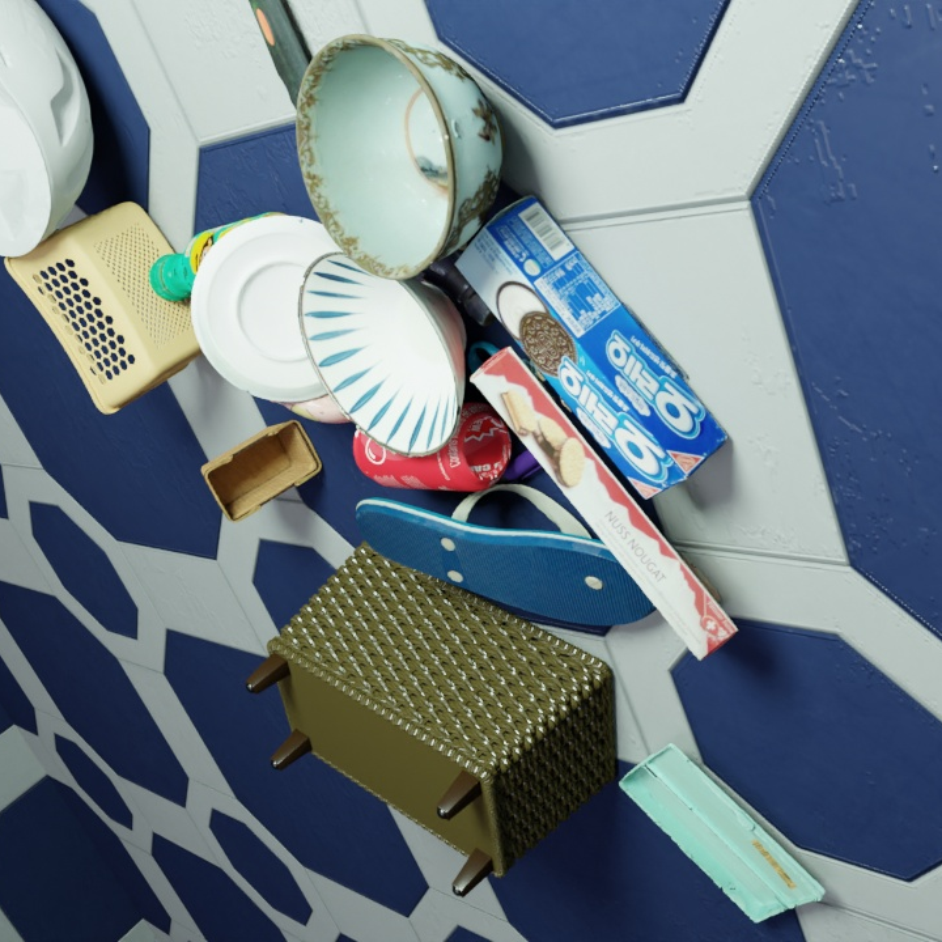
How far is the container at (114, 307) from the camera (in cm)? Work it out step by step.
Edges: (66, 227), (166, 381)
Physical size: about 18.8 cm
Size in pixels = sqrt((166 - 66)^2 + (381 - 227)^2) = 184 px
Focal length: about 1200 px
Distance = focal length * physical size / size in pixels = 1200 * 18.8 / 184 = 122.6 cm
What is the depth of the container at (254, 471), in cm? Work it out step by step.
Edges: (213, 497), (311, 441)
Physical size: about 11.6 cm
Size in pixels = sqrt((311 - 213)^2 + (497 - 441)^2) = 113 px
Distance = focal length * physical size / size in pixels = 1200 * 11.6 / 113 = 123.2 cm
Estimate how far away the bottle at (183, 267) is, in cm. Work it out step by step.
Edges: (171, 302), (267, 212)
Physical size: about 12.1 cm
Size in pixels = sqrt((267 - 171)^2 + (302 - 212)^2) = 132 px
Distance = focal length * physical size / size in pixels = 1200 * 12.1 / 132 = 110.0 cm
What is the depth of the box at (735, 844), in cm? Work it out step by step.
Edges: (644, 759), (794, 909)
Physical size: about 19.6 cm
Size in pixels = sqrt((794 - 644)^2 + (909 - 759)^2) = 212 px
Distance = focal length * physical size / size in pixels = 1200 * 19.6 / 212 = 110.9 cm
